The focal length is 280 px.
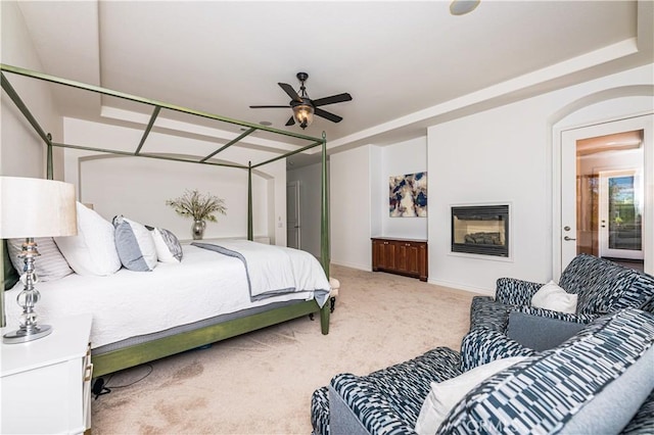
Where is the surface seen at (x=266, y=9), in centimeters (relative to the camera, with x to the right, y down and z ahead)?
(-46, -159, 216)

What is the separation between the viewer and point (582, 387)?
0.55 meters

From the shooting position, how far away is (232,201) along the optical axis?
5.70m

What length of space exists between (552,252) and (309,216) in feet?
17.9

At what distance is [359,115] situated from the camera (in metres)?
4.46

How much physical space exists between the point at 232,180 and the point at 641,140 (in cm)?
588

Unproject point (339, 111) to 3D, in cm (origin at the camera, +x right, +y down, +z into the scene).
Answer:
(19, -160, 428)

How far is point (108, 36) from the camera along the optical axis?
2.43 meters

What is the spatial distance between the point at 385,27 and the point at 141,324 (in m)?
2.89

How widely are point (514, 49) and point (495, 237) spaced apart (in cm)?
232

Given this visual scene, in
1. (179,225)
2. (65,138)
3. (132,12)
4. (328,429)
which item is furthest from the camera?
(179,225)

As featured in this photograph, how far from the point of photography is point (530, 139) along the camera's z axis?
354cm

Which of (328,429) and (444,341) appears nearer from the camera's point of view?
(328,429)

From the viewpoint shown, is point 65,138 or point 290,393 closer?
point 290,393

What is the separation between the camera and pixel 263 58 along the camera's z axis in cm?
282

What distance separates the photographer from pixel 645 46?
2441 mm

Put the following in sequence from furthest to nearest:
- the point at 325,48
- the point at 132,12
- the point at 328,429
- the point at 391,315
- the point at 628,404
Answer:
the point at 391,315 > the point at 325,48 > the point at 132,12 > the point at 328,429 > the point at 628,404

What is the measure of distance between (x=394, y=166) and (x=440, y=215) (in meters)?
1.59

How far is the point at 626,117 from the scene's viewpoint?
3.05 m

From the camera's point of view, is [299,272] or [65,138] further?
[65,138]

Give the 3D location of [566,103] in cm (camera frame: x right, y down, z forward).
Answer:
(275, -131, 324)

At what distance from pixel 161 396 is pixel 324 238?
68.1 inches

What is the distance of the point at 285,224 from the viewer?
6.20 meters
